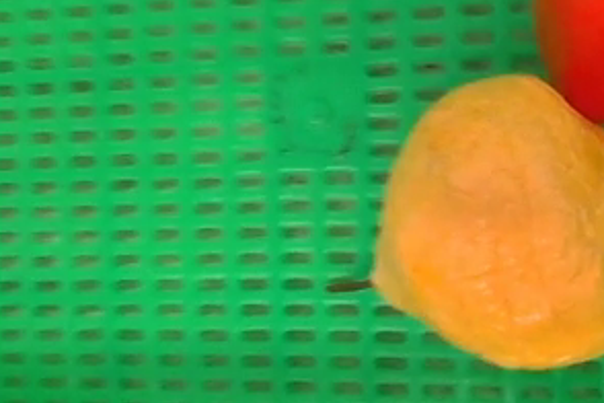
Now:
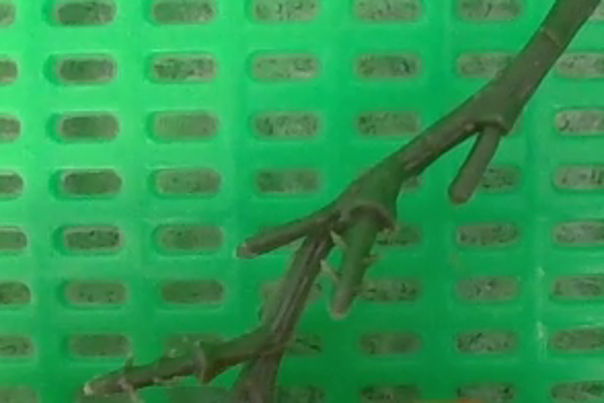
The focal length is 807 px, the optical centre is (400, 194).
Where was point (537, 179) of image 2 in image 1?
out of view
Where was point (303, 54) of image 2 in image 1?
out of view
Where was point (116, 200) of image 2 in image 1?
out of view
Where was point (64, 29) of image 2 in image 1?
out of view
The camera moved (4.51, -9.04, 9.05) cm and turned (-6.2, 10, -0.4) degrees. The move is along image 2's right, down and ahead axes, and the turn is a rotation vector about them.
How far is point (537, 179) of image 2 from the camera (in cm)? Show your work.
In image 1: out of view, so can't triangulate
Estimated depth ~ 9.5 cm
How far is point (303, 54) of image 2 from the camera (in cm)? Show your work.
In image 1: out of view, so can't triangulate
Estimated depth ~ 9.3 cm
